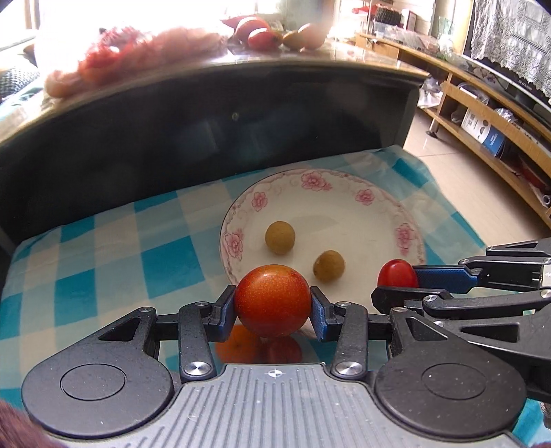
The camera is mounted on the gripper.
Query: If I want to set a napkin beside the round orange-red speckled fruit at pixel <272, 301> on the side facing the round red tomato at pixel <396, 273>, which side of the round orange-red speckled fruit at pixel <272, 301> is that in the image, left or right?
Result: Right.
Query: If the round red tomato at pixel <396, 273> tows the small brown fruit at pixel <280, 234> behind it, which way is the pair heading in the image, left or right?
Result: Right.
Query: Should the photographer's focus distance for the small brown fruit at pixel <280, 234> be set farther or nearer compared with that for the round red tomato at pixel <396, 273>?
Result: Farther.
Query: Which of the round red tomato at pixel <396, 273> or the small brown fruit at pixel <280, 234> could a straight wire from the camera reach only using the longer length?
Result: The small brown fruit.
